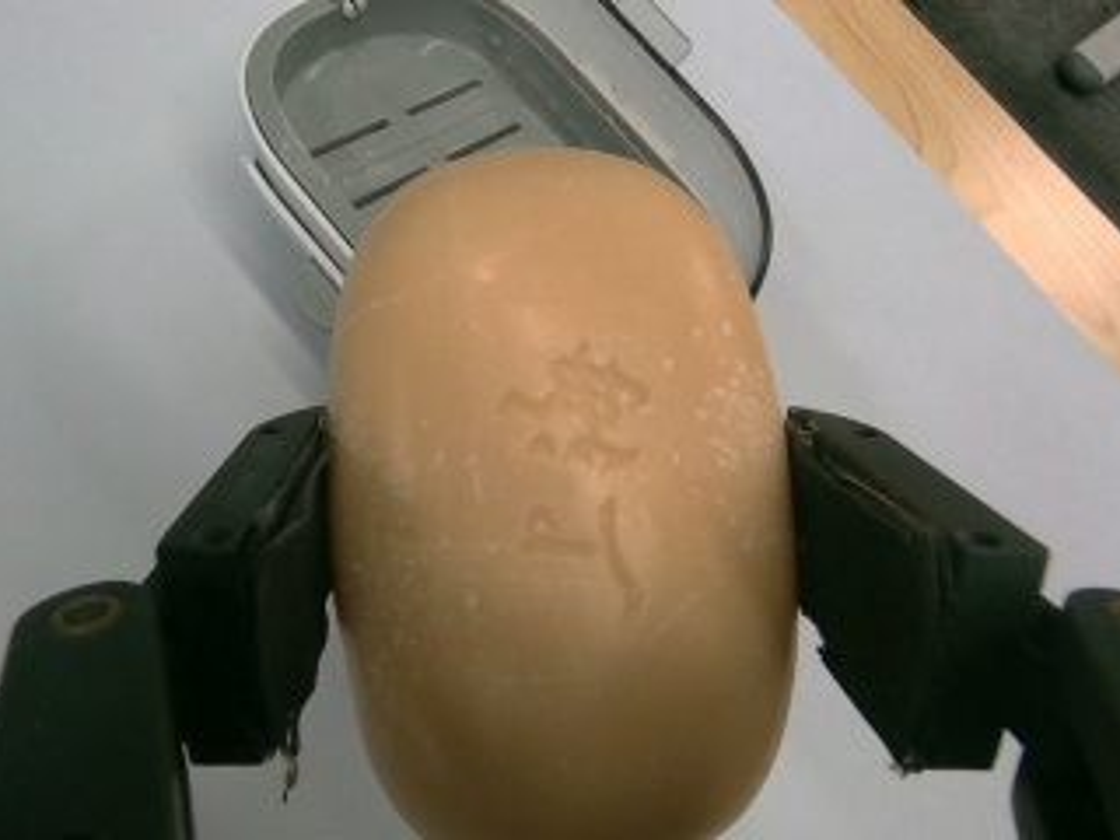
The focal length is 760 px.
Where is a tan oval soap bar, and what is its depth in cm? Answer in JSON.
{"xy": [565, 565], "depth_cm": 7.5}
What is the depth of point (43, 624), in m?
0.065
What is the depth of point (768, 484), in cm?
8.5
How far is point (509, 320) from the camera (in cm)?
8.2
